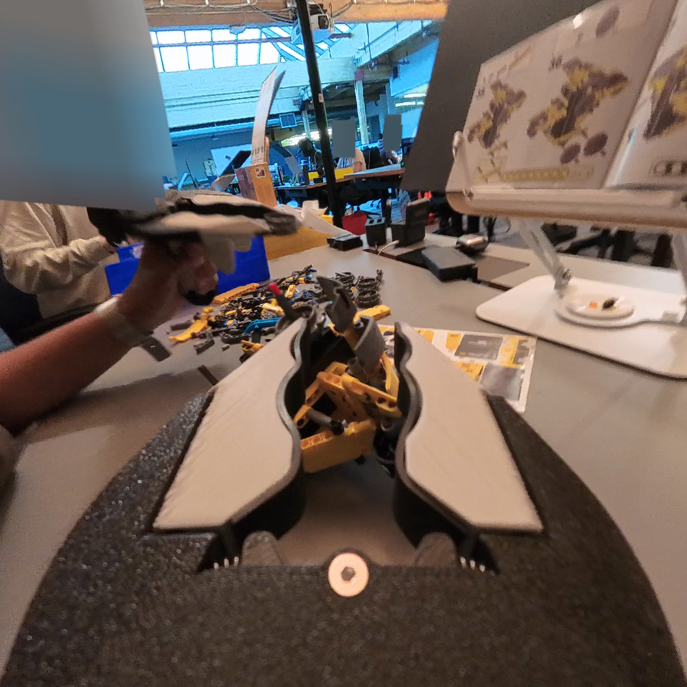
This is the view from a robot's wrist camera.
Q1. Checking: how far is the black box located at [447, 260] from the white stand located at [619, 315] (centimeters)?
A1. About 27.9 centimeters.

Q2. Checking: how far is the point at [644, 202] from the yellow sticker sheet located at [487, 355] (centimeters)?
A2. About 17.2 centimeters.

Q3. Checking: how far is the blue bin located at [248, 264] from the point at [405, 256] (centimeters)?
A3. About 31.9 centimeters.

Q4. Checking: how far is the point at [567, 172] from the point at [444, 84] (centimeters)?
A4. About 25.0 centimeters.

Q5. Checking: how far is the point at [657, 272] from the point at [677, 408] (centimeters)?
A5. About 29.6 centimeters.

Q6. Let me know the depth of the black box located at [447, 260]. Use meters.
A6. About 0.575 meters.

